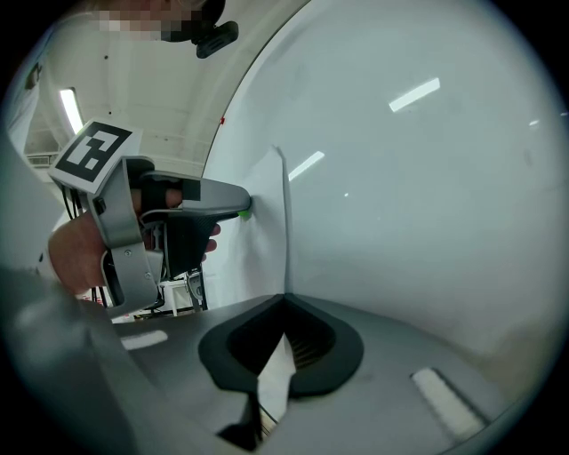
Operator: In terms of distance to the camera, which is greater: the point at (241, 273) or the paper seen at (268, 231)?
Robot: The point at (241, 273).
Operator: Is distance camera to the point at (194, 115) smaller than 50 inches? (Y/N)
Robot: N.
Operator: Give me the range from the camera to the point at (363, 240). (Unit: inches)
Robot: 2.6 inches.
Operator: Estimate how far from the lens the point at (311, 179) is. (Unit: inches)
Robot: 3.7 inches.
